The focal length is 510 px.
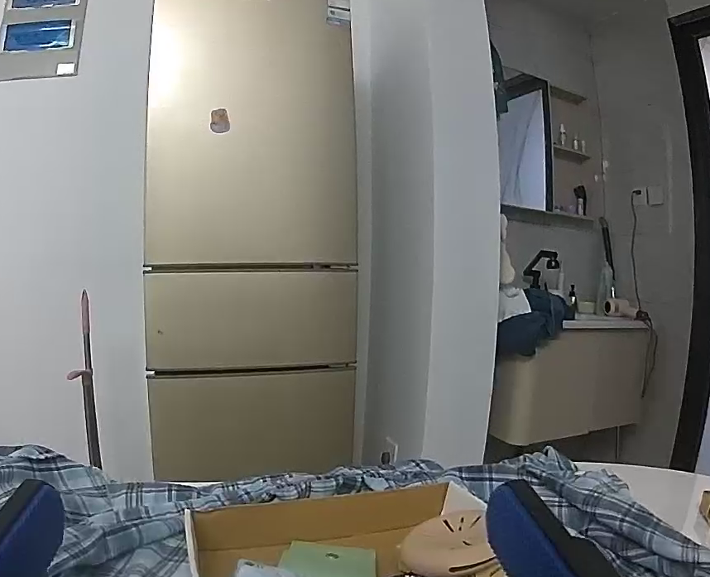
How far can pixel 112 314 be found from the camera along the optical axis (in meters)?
1.527

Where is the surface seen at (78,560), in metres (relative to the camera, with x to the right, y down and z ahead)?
(-0.192, 0.193, 0.284)

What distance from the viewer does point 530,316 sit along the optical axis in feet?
5.041

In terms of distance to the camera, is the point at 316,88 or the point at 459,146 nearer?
the point at 316,88

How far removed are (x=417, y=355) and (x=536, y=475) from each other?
1.063 metres

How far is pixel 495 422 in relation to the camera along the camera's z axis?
1.657 metres

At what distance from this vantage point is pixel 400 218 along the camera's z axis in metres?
1.653

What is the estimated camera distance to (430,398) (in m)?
1.469

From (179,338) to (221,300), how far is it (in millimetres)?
135

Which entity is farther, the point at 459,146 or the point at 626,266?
the point at 626,266

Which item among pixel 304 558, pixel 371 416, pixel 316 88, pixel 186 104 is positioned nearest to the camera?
pixel 304 558

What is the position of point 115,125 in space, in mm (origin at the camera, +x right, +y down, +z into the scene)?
(-777, -564, 1505)

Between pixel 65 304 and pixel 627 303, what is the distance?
2.167 metres

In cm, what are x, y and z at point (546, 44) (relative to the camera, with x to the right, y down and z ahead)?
(94.4, -116.3, 211.0)

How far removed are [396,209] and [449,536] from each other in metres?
1.422

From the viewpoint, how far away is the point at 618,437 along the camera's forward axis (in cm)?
210.3

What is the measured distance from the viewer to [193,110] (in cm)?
112.5

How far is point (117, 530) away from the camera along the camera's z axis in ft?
1.107

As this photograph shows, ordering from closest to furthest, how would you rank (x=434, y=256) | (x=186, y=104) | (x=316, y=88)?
(x=186, y=104) < (x=316, y=88) < (x=434, y=256)

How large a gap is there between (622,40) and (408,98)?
1.382 metres

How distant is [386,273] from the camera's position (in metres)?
1.741

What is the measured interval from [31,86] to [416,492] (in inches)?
68.54

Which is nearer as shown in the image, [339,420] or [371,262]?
[339,420]
